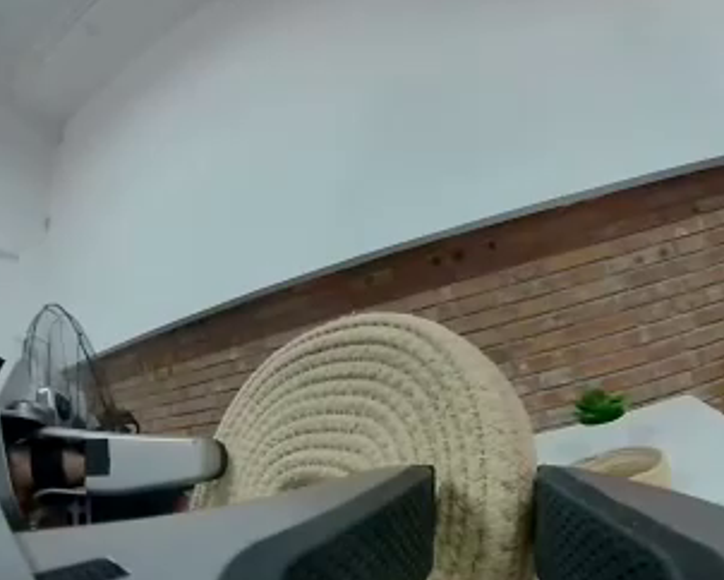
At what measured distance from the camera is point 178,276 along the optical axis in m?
1.61

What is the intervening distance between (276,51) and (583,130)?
1334 mm

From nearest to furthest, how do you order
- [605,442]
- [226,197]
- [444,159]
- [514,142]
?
[605,442] → [514,142] → [444,159] → [226,197]

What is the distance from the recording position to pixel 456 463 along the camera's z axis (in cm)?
11.0

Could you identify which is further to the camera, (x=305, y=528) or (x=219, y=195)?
(x=219, y=195)

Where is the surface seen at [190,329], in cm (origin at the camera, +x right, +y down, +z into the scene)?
(-81.6, 17.9, 175.5)

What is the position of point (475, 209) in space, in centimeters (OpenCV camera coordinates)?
(33.1, -24.5, 103.7)

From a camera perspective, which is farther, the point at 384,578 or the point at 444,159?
the point at 444,159

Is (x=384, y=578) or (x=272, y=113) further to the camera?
(x=272, y=113)

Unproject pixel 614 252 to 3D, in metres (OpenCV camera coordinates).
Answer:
(0.775, -0.125, 0.941)

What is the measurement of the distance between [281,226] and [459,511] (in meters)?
1.33

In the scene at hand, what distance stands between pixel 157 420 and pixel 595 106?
2390mm

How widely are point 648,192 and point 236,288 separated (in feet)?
4.96

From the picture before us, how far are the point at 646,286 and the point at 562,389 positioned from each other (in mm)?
430

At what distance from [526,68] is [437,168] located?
46.0 cm

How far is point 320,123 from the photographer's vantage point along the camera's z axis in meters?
1.34

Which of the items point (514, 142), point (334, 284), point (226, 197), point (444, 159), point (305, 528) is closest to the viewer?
point (305, 528)

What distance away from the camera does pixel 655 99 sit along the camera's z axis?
800mm

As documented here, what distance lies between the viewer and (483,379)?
11.6 centimetres

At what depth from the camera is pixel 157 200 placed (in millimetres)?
1747

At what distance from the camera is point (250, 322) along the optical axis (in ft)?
5.16

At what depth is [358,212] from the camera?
1219mm

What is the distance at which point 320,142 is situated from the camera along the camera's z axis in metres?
1.33
